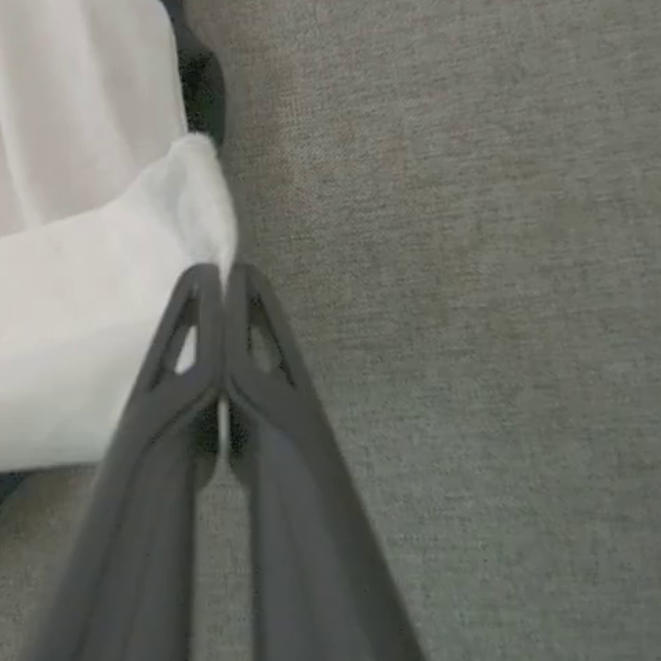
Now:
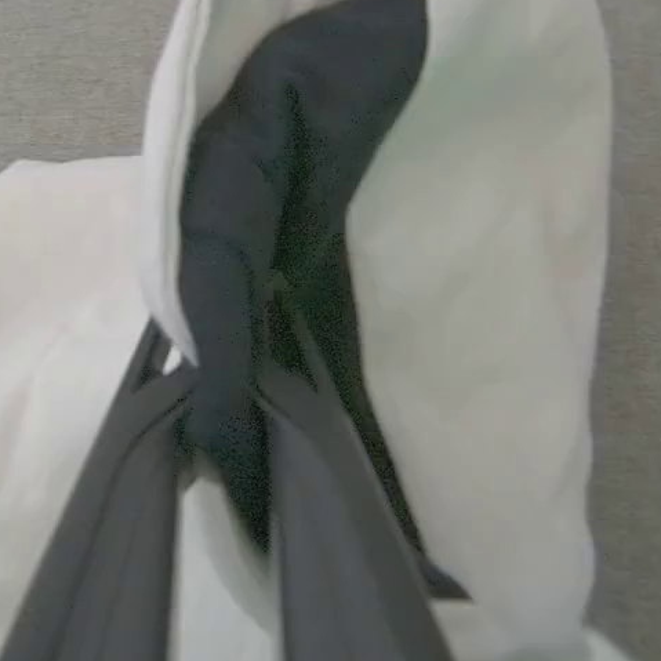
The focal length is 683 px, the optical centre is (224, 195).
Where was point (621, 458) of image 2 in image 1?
[660, 10]
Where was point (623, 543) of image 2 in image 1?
out of view
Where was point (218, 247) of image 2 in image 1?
moved
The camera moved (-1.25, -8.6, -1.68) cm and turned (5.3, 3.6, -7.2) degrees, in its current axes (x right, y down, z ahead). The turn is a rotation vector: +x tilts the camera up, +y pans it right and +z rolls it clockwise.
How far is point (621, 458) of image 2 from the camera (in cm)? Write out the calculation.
Match in image 1: (660, 10)
Lens distortion: too large to triangulate
Depth ~ 17.9 cm
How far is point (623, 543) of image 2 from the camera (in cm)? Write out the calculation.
Match in image 1: out of view, so can't triangulate
Depth ~ 17.1 cm
